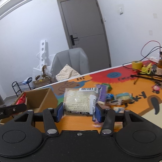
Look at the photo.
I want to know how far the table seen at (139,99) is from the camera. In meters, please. 0.32 m
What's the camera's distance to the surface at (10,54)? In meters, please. 1.80 m
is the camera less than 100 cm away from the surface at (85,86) Yes
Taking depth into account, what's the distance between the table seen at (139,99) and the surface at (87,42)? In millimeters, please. 1881 mm
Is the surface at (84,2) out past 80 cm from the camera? Yes
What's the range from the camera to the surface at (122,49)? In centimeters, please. 141 cm
